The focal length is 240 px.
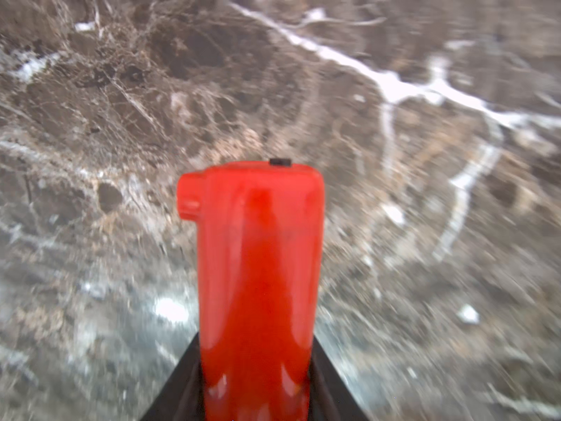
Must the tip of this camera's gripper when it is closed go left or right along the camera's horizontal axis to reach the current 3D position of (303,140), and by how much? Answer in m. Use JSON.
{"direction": "right", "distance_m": 0.023}

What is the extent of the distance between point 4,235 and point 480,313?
308 millimetres

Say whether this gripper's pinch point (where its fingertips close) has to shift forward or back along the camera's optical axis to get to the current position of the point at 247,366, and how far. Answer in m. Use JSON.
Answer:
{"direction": "back", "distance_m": 0.035}

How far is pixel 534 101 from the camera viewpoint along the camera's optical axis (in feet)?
0.51

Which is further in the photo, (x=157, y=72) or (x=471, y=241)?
(x=471, y=241)

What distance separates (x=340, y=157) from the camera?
14.6 cm

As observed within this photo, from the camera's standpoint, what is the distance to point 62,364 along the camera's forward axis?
0.471 feet

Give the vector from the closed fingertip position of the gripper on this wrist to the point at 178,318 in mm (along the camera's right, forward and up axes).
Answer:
(-57, 53, -16)

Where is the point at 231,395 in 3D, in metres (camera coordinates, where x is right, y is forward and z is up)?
(-0.013, 0.062, -0.046)

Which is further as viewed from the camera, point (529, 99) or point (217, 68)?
point (529, 99)

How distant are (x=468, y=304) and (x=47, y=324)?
27.6cm

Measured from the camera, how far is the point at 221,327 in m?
0.06

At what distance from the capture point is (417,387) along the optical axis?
0.17 m

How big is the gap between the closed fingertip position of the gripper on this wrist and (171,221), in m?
0.09

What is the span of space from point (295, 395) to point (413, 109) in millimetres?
151

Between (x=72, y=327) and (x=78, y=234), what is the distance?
59 millimetres

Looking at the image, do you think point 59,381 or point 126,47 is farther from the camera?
point 59,381

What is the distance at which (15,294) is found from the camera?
134mm

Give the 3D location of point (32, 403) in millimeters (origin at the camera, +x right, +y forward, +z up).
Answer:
(-171, 145, -125)

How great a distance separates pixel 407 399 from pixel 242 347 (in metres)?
0.17

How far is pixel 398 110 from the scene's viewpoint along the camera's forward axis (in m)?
0.15

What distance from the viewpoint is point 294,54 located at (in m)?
0.14

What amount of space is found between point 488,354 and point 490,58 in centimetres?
17.6

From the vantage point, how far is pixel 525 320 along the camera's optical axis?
0.572ft

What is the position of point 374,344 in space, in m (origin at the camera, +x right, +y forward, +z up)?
(0.062, 0.165, -0.084)
